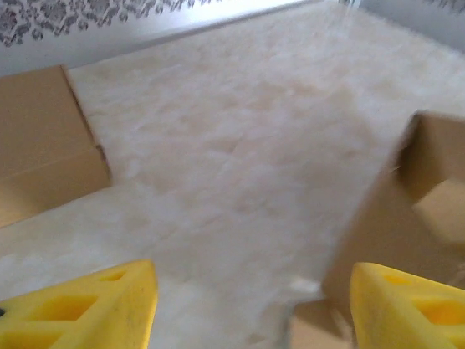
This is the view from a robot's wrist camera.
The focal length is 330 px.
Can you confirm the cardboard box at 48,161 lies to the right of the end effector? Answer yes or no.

no

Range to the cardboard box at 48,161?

27.4 cm

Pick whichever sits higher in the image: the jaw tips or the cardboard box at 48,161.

the cardboard box at 48,161

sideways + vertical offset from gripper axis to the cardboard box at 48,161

17.3 cm to the left, 5.1 cm down

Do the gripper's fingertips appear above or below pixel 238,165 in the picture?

below

